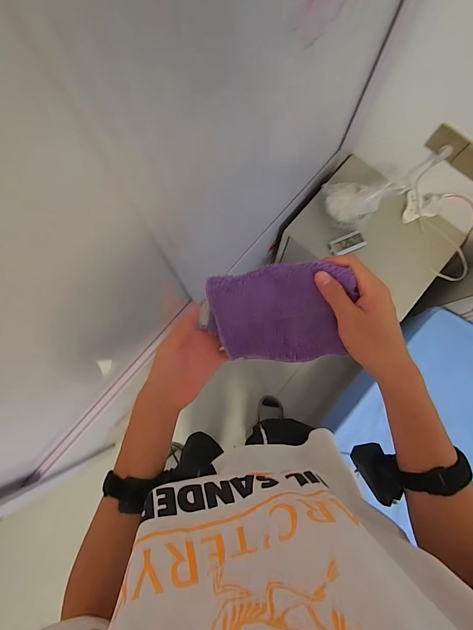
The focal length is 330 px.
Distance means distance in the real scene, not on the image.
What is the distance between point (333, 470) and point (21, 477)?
768mm

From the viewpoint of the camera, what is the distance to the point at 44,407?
0.84 metres

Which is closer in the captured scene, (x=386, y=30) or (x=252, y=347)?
(x=252, y=347)

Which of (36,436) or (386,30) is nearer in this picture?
(386,30)

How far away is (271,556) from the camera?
0.27m

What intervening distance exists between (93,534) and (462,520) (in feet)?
1.30

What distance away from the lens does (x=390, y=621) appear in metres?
0.20

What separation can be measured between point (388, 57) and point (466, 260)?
0.64 meters

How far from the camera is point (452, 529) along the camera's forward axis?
350 mm

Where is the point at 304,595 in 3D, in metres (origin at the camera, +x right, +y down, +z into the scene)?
(0.047, 0.191, 0.225)

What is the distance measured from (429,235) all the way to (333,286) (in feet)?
3.03

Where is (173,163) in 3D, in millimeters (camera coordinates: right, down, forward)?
(-85, -204, 445)

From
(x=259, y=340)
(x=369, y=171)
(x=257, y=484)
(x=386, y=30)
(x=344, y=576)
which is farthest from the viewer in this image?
(x=369, y=171)

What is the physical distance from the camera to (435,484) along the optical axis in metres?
0.33

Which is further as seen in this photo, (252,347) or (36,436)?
(36,436)

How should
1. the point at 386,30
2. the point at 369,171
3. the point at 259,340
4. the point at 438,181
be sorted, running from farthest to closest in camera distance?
the point at 369,171 > the point at 438,181 > the point at 386,30 > the point at 259,340

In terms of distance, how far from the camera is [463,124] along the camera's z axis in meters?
0.87

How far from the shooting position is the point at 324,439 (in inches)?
21.92

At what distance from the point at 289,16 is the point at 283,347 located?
0.42 meters

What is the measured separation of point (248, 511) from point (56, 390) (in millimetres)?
736

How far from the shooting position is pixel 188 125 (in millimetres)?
412

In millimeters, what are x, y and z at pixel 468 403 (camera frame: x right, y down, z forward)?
(725, 276, 1034)

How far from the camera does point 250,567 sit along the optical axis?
259 millimetres
